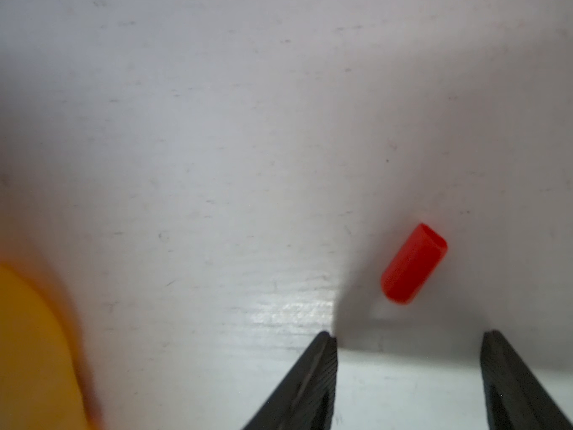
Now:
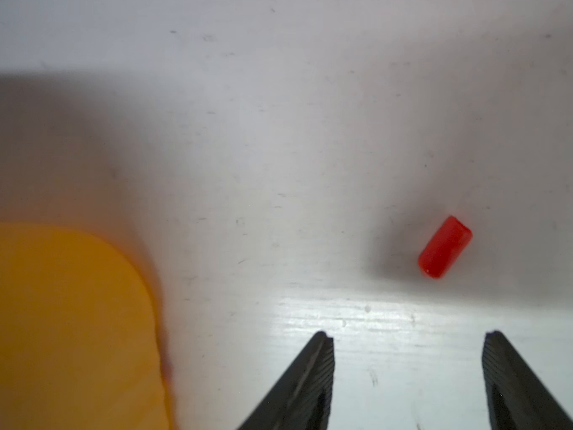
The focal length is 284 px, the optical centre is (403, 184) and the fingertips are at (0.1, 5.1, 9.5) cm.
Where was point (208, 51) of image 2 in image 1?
[103, 22]
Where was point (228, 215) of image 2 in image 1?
[148, 227]
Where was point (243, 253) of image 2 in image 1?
[171, 273]
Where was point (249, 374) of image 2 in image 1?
[191, 413]
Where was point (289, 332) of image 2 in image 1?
[235, 365]
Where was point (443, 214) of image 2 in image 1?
[412, 221]
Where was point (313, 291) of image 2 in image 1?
[259, 316]
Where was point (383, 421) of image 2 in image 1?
out of view
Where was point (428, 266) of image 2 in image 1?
[393, 289]
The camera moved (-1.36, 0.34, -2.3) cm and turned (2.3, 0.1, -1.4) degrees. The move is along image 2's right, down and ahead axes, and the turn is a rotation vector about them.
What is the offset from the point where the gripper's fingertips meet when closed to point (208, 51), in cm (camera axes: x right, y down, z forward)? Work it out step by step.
In image 1: (103, 22)
Lens distortion: small
Without the rotation = (103, 22) rotated by (-2.3, -0.1, 1.4) degrees = (112, 29)
Disparity in x = 112 - 208 = -96 px
Pixels from centre = 112 - 403 = -291 px
Depth = (focal length × move right - pixels from centre × move ahead) / disparity = (284 × (-1.36) - (-291) × (-2.3)) / (-96) = (-386.24 - 669.3) / (-96) = -1055.54 / (-96) = 11.0 cm
Right of the camera ≈ -7.6 cm
Down from the camera ≈ -4.8 cm
From the fingertips = (right, down, depth) - fingertips = (-7.6, -4.8, 11.0) - (0.1, 5.1, 9.5) = (-7.7, -9.9, 1.5) cm
Between the fingers? no
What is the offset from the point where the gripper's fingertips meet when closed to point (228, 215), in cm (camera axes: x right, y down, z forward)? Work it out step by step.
In image 1: (148, 227)
Lens distortion: small
Without the rotation = (148, 227) rotated by (-2.3, -0.1, 1.4) degrees = (144, 232)
Disparity in x = 144 - 228 = -84 px
Pixels from centre = 144 - 403 = -259 px
Depth = (focal length × move right - pixels from centre × move ahead) / disparity = (284 × (-1.36) - (-259) × (-2.3)) / (-84) = (-386.24 - 595.7) / (-84) = -981.94 / (-84) = 11.7 cm
Right of the camera = (x - centre x) × depth / focal length = (228 - 403) × 11.7 / 284 = -7.2 cm
Down from the camera = (y - centre y) × depth / focal length = (215 - 184) × 11.7 / 284 = 1.3 cm
From the fingertips = (right, down, depth) - fingertips = (-7.2, 1.3, 11.7) - (0.1, 5.1, 9.5) = (-7.3, -3.8, 2.2) cm
Between the fingers? no
